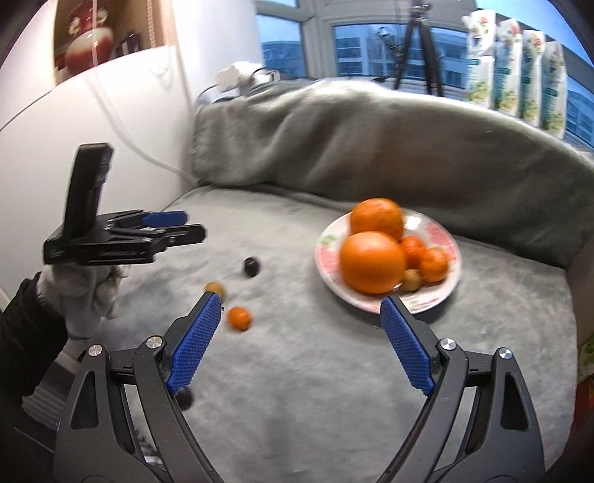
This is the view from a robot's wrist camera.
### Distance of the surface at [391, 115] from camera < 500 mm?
Yes.

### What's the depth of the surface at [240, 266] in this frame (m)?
The camera is 0.312 m from the surface at [240, 266].

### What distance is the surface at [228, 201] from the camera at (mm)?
Roughly 458 mm from the viewpoint.

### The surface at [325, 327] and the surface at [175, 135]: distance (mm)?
Around 525 mm, point to point.

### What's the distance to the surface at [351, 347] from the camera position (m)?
Estimated at 0.202 m.

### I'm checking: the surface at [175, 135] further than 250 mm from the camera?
Yes.

